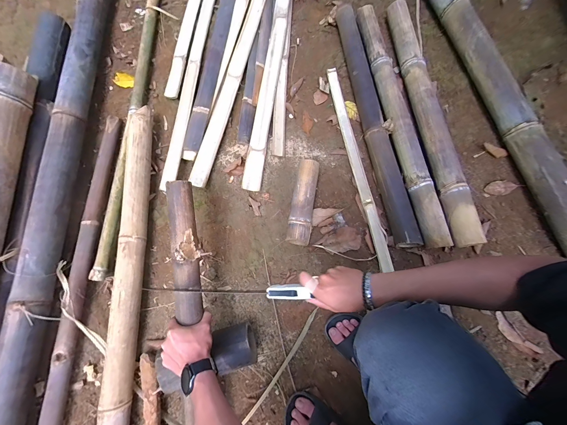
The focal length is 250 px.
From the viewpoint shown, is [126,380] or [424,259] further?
[424,259]

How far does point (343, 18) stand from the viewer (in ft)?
2.943

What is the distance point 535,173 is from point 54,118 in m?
1.339

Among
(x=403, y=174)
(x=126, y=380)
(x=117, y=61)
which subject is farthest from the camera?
(x=117, y=61)

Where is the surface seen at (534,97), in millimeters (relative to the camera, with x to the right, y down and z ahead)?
(752, -345, 748)

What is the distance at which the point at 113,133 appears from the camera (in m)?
0.769

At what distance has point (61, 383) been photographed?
0.595 meters

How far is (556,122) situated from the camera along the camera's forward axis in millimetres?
771

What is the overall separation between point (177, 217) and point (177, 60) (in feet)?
2.048

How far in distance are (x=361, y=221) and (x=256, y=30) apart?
2.563 feet

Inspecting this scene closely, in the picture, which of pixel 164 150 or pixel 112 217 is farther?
pixel 164 150

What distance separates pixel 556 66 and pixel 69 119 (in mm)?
1415

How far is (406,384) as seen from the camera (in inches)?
9.31

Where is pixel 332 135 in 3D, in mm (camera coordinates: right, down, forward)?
(166, -259, 839)

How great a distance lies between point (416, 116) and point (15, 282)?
3.859 feet

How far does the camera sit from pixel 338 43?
37.24 inches

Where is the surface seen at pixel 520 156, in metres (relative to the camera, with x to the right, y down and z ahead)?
(0.666, -0.158, 0.702)

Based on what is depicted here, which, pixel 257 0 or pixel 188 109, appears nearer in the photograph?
pixel 188 109

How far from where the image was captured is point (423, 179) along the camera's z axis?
0.710 metres

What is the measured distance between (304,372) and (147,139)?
771mm

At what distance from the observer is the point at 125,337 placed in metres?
0.600

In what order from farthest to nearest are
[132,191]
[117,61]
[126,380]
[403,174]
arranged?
[117,61] → [403,174] → [132,191] → [126,380]

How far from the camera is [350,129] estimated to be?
0.829 m
